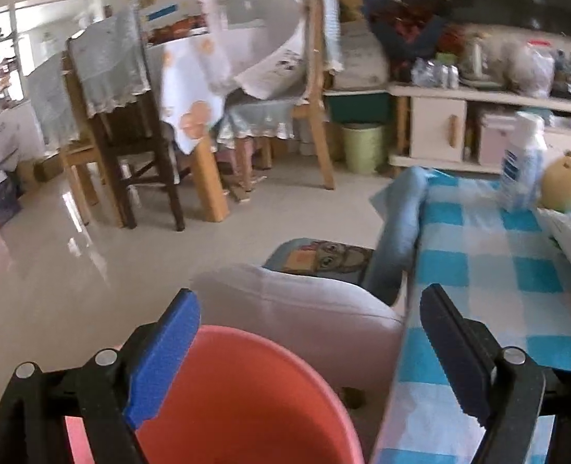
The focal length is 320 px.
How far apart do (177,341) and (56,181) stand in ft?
10.873

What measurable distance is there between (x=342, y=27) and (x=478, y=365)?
5.225ft

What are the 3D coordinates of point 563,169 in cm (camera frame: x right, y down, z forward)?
(37.6, -7.7, 30.5)

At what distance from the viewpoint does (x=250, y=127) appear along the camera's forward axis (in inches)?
52.71

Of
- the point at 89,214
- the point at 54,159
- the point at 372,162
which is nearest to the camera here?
the point at 372,162

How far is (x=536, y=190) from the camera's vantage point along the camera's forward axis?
332 mm

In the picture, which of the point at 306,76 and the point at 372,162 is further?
the point at 372,162

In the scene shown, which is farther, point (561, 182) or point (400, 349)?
point (561, 182)

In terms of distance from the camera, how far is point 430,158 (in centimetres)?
129.7

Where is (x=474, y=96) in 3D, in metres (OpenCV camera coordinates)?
(0.774, -0.550, 1.061)

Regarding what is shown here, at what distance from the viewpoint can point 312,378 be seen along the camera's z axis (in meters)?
0.173

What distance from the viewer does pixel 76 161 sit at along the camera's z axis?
1379 millimetres

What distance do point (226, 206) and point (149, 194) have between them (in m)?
0.660

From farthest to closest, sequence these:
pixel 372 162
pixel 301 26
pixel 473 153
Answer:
pixel 372 162, pixel 473 153, pixel 301 26

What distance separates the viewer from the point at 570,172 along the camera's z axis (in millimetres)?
295

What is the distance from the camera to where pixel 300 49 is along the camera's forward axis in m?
1.087

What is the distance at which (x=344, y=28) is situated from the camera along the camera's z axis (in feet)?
4.201

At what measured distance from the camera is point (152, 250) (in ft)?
4.185

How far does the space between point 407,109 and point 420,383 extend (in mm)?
1306

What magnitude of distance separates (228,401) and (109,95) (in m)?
1.150

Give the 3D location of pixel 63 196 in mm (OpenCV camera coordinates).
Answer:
(-1790, -241, 2100)

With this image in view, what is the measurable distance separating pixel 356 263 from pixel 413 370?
40.0 centimetres

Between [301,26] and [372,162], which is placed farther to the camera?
[372,162]
